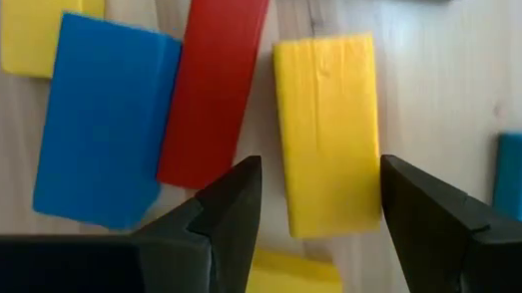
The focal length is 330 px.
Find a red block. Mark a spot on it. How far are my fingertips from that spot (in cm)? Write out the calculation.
Where the fingertips would meet: pixel (320, 171), depth ≈ 10.9 cm
Red block: pixel (213, 72), depth ≈ 10.6 cm
Ahead = object depth − fingertip depth = 10.6 − 10.9 = -0.3 cm
Right of the fingertips ≈ -3.5 cm
Down from the fingertips ≈ -3.3 cm
Straight-line distance = √(ahead² + right² + down²) = √((-0.3)² + (-3.5)² + (-3.3)²) = 4.8 cm
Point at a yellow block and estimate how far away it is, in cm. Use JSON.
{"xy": [326, 132], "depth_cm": 9.6}
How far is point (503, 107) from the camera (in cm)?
12.9
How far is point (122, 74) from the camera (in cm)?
9.3
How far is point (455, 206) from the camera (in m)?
0.070
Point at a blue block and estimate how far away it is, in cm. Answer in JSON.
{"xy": [100, 121], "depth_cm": 9.3}
